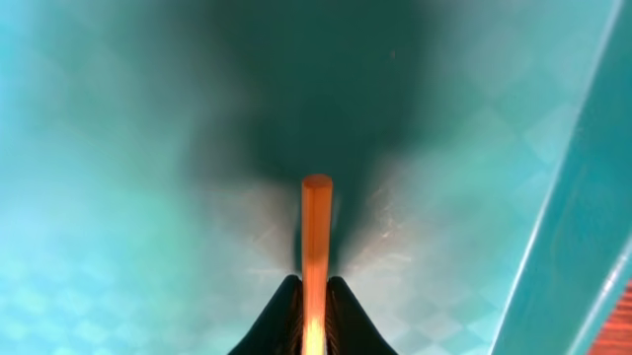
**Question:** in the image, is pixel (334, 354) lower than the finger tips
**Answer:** yes

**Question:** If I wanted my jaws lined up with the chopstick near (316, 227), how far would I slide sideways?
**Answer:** 1 mm right

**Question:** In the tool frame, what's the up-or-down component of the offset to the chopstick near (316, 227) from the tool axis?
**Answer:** 24 mm up

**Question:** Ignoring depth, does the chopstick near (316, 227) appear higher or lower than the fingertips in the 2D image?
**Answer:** higher

